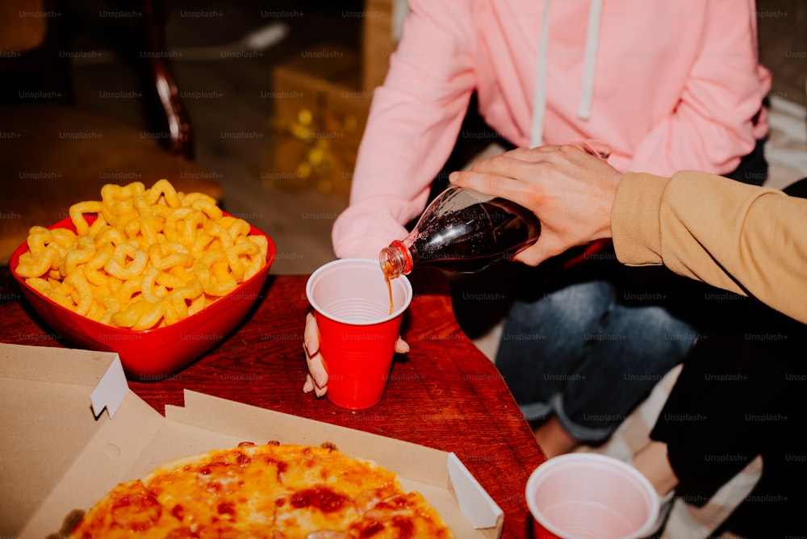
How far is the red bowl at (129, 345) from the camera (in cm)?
92.0
